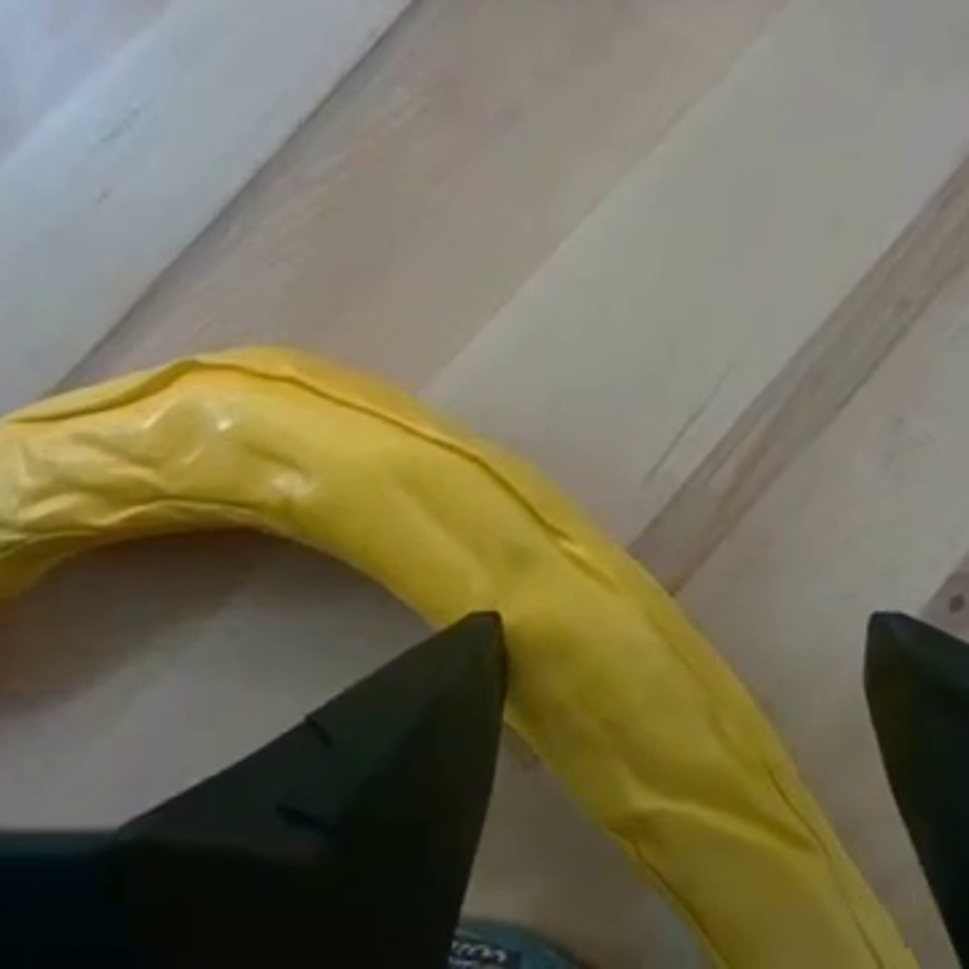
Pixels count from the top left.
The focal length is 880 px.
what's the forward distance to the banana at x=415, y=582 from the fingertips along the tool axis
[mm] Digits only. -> 8
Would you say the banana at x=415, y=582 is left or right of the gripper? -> left
